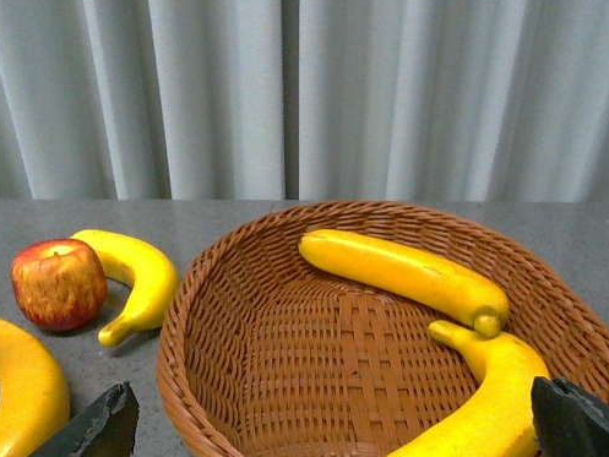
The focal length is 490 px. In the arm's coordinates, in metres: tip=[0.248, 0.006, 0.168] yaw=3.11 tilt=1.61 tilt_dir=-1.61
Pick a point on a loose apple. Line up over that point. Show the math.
Loose apple: pixel (59, 283)
Going straight down, the gripper lands: below the picture
Gap right in the picture ≈ -0.177 m
Gap up in the picture ≈ 0.246 m
Picture right, in the arm's axes = (cos(yaw), sin(yaw)) = (cos(3.11), sin(3.11)) = (-1.000, 0.032)
Picture up, in the arm's axes = (-sin(yaw), cos(yaw)) = (-0.032, -1.000)
Move = gap right * picture right + gap up * picture up = -0.177 * (-1.000, 0.032) + 0.246 * (-0.032, -1.000) = (0.169, -0.252) m
Goal = tip + move = (0.248, 0.006) + (0.169, -0.252) = (0.417, -0.246) m
Length of the move = sqrt(0.169^2 + (-0.252)^2) = 0.303 m
Lined up before moving (within 0.02 m)? 0.303 >= 0.02, so no
